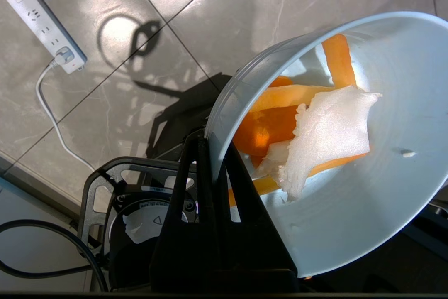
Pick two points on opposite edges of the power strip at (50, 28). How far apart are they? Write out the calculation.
True span ≈ 6.2 cm
Edge pixels: (39, 39), (59, 22)
Apparent span = √((59 - 39)² + (39 - 22)²) = 26 px
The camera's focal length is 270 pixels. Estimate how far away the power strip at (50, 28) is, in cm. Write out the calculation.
Depth = focal length × true span / apparent span = 270 × 6.2 / 26 = 64.4 cm
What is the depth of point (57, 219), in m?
0.855
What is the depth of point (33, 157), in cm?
82.6
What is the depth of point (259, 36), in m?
0.724
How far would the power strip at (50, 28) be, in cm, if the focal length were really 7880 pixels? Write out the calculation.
Depth = focal length × true span / apparent span = 7880 × 6.2 / 26 = 1879.1 cm
